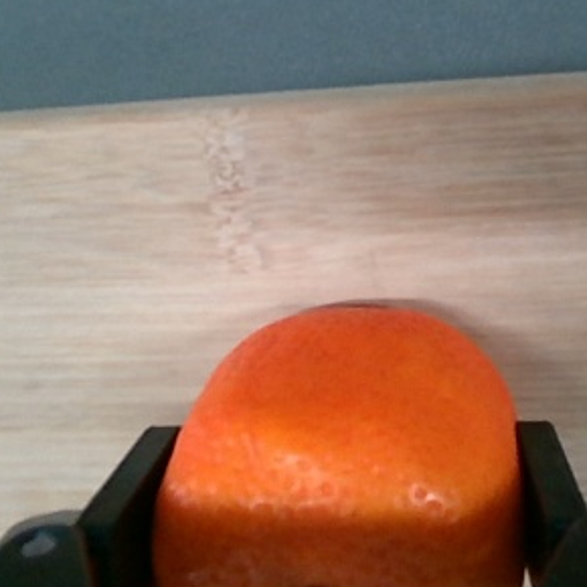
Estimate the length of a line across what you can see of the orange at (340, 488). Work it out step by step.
Real size ≈ 6.0 cm
Opposite edges: (160, 488), (519, 488)
Size in the image = 519 − 160 = 359 px
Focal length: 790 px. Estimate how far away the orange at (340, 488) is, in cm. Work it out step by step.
Distance from the camera = focal length × real size ÷ size in the image = 790 × 6.0 ÷ 359 = 13.2 cm
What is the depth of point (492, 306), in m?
0.163
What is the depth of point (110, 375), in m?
0.179
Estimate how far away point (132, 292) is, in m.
0.171
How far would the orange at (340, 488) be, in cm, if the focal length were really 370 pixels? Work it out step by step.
Distance from the camera = focal length × real size ÷ size in the image = 370 × 6.0 ÷ 359 = 6.2 cm
